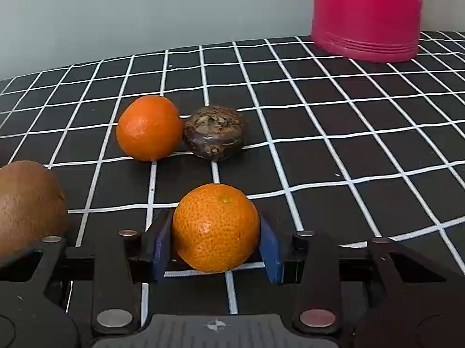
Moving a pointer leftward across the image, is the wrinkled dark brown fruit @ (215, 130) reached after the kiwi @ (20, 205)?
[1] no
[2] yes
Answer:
1
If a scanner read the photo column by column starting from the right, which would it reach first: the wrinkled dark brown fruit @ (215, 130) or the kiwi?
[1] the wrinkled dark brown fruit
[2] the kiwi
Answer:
1
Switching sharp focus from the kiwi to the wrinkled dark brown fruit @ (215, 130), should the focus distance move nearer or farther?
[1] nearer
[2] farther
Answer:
2
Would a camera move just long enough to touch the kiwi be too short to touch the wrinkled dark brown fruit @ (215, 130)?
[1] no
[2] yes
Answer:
2
